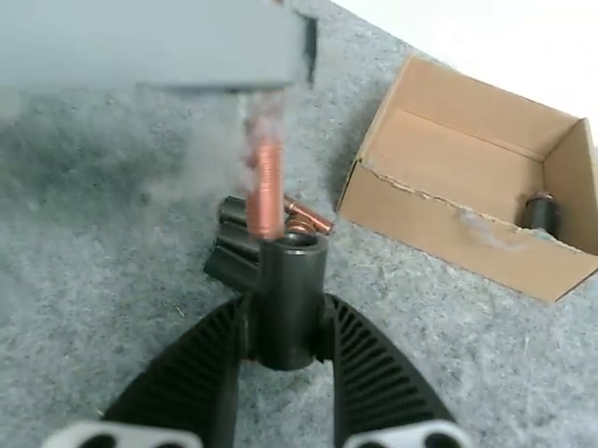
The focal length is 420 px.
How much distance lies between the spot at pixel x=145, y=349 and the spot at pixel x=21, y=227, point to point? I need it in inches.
4.1 inches.
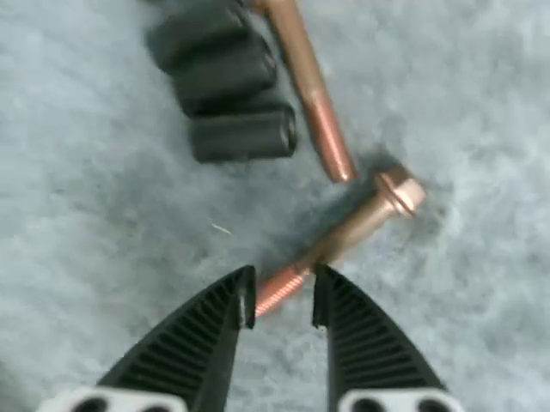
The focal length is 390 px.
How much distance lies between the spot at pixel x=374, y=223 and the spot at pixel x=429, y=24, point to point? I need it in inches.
2.6 inches.
